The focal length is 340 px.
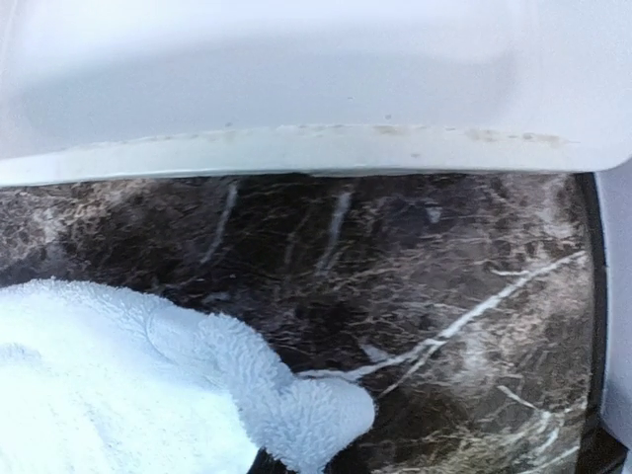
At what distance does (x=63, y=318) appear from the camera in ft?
0.379

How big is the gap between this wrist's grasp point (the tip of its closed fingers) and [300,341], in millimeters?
70

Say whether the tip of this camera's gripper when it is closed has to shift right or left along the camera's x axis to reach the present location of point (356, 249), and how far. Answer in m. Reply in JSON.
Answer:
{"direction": "right", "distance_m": 0.023}

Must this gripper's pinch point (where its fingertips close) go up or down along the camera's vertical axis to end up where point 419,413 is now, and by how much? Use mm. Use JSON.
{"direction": "down", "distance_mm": 48}

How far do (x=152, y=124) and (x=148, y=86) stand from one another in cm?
2.2

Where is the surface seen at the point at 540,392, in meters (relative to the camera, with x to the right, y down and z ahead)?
(0.153, 0.101, 0.169)

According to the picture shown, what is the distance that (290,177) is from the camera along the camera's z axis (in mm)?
156

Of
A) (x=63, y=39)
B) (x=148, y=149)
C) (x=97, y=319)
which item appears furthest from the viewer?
(x=63, y=39)

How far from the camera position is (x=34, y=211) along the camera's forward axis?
0.156 meters

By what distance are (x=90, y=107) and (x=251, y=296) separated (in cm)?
13.5

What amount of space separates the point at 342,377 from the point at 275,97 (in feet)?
0.472

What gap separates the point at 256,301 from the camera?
6.38 inches

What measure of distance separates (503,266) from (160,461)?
0.201m

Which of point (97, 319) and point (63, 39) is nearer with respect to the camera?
point (97, 319)

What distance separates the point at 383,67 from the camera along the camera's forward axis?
14.8cm

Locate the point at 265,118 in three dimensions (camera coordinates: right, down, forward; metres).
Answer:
(-0.020, -0.055, 0.151)

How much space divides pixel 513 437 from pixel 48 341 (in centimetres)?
27.8

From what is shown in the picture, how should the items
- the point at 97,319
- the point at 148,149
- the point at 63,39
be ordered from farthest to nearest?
the point at 63,39 > the point at 97,319 > the point at 148,149

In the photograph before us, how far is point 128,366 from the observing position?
0.119m

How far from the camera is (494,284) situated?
0.532ft

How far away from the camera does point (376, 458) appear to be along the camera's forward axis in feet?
0.562

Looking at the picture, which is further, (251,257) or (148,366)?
(251,257)

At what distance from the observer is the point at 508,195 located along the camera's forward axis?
0.158 m

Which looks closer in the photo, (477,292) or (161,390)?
(161,390)

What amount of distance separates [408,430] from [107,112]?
0.243 meters

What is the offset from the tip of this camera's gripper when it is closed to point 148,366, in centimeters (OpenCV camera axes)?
(-6.4, 0.0, 2.5)

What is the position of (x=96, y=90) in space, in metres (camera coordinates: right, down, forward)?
(-0.114, -0.080, 0.147)
